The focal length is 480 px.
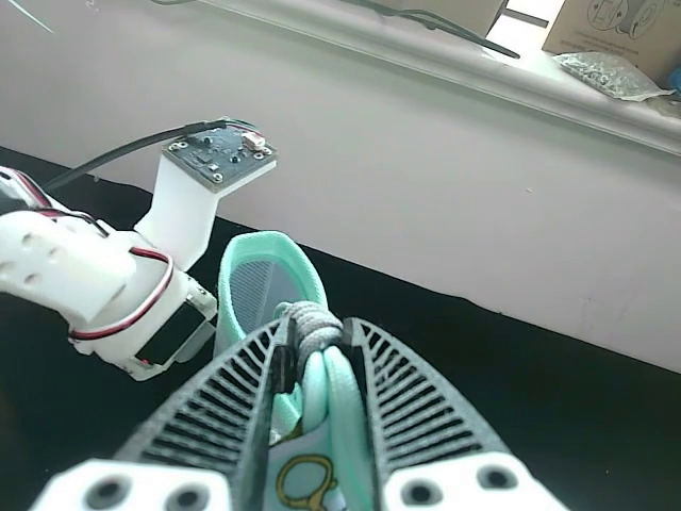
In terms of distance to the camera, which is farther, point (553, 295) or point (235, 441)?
point (553, 295)

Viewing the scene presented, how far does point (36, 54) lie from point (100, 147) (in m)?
0.111

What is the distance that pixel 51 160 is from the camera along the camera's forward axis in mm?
593

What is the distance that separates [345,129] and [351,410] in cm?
39.1

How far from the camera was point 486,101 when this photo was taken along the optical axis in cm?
41.0

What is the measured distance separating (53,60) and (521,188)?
0.502 metres

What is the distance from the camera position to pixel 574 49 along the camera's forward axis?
0.352m

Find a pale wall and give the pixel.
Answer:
(447, 160)

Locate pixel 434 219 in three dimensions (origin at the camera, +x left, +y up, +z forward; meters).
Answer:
(-0.087, 0.038, 0.508)

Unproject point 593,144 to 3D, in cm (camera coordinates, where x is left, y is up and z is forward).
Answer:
(-20.5, 9.5, 41.1)

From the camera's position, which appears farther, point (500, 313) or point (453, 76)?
point (500, 313)

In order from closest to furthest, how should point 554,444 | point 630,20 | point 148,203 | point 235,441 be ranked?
point 235,441 → point 630,20 → point 554,444 → point 148,203

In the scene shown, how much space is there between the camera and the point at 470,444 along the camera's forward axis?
0.088 meters

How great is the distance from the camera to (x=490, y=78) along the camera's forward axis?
0.380 meters

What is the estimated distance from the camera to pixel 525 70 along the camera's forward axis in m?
0.363

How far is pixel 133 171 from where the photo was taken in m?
0.579

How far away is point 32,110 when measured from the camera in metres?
0.554

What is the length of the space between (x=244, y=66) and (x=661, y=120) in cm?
35.8
